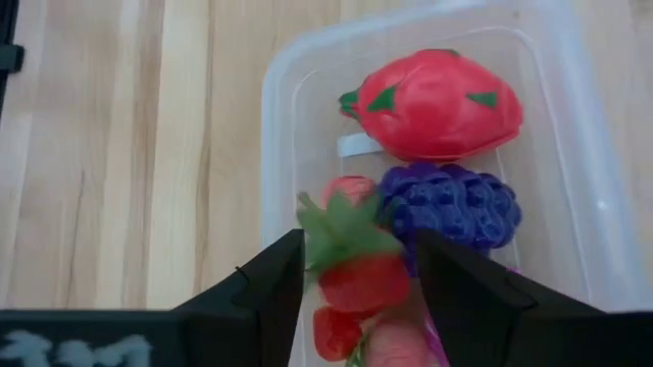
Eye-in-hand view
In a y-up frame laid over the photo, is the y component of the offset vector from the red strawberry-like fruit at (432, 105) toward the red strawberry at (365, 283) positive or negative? negative
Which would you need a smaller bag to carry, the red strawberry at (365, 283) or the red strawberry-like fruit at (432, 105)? the red strawberry
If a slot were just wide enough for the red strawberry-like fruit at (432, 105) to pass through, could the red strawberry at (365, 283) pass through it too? yes
